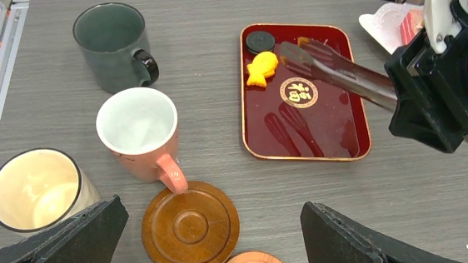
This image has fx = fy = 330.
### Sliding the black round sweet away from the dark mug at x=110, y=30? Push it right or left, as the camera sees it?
right

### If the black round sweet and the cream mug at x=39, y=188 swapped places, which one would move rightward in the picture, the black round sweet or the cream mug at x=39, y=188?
the cream mug

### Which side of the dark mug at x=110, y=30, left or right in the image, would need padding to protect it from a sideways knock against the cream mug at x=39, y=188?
left

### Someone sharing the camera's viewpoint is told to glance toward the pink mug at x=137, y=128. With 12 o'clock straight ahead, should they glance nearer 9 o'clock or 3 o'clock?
9 o'clock

